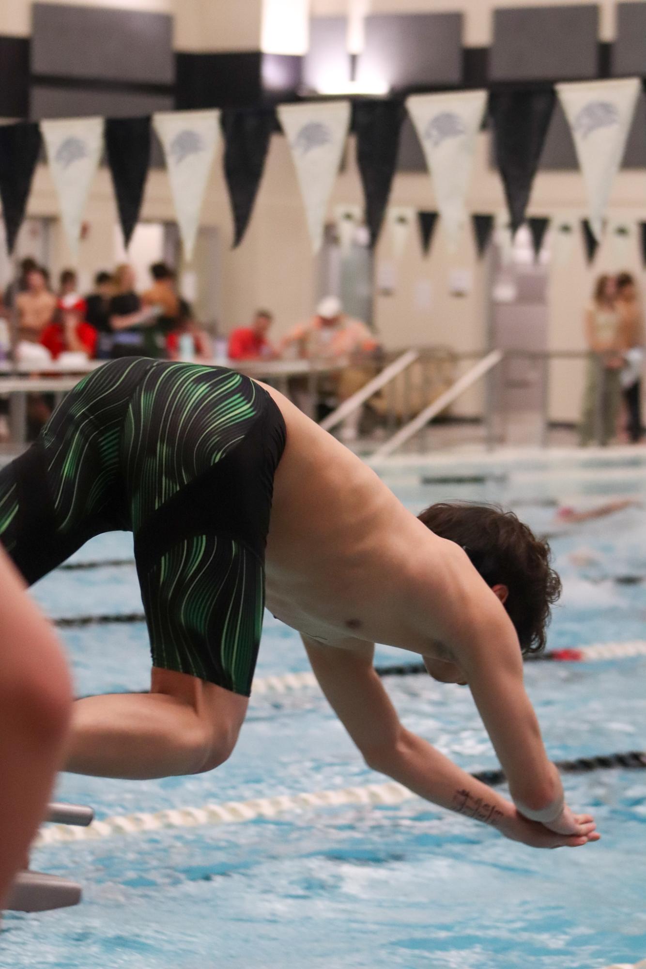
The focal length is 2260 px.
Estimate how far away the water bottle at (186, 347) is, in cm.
1626.0
